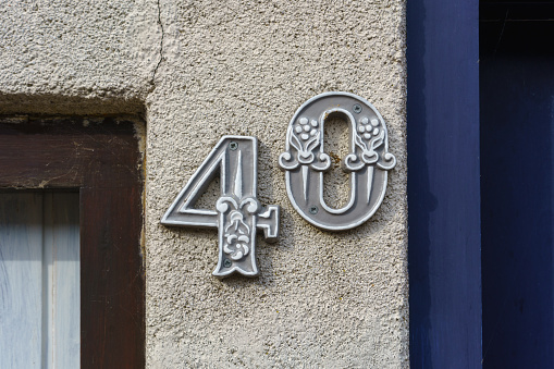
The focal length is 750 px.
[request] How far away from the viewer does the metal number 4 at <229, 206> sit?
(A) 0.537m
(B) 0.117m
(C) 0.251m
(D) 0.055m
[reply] (A) 0.537m
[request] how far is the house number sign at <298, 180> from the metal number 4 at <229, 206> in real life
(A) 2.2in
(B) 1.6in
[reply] (A) 2.2in
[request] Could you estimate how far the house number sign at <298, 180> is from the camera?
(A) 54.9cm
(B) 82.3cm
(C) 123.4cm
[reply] (A) 54.9cm
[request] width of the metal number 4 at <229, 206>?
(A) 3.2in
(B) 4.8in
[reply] (A) 3.2in
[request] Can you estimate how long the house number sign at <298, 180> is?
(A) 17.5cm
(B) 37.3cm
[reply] (A) 17.5cm
